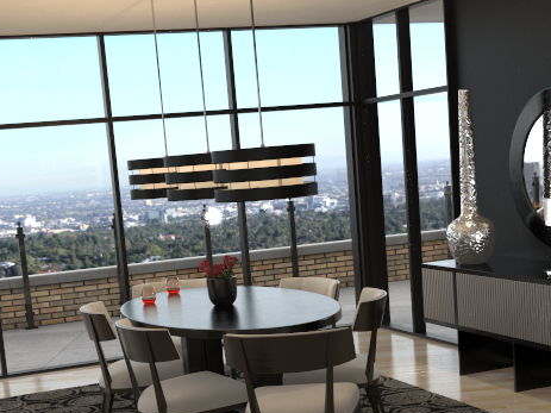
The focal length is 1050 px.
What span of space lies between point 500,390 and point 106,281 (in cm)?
365

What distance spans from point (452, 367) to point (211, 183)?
8.53ft

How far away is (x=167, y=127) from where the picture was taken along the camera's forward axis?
9.09 meters

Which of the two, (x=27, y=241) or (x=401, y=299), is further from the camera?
(x=401, y=299)

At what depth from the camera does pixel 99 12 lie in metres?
7.76

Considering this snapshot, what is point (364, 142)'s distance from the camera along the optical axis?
31.6ft

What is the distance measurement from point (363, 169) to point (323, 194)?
0.43 m

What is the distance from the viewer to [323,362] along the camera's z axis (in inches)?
194

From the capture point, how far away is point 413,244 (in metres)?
8.98

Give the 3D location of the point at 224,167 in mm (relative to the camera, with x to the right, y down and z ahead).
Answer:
(-297, -222, 6169)

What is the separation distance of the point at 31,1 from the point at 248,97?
2.70 m

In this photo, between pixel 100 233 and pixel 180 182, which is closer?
pixel 180 182

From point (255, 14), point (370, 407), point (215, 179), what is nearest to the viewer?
point (215, 179)

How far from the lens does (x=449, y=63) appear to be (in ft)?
27.1

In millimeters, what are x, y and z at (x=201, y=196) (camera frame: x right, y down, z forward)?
(-424, -51, 6083)

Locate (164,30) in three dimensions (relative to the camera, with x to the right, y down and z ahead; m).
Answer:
(-0.92, -1.45, 9.03)

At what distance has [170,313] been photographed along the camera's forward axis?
6.14 metres

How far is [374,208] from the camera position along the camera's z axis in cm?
965

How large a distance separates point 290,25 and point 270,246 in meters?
1.93

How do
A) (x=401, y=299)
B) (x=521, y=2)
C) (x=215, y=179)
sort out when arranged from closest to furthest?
(x=215, y=179), (x=521, y=2), (x=401, y=299)

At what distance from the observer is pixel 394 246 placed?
368 inches

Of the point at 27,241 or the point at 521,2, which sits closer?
the point at 521,2

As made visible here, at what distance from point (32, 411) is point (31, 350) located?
157cm
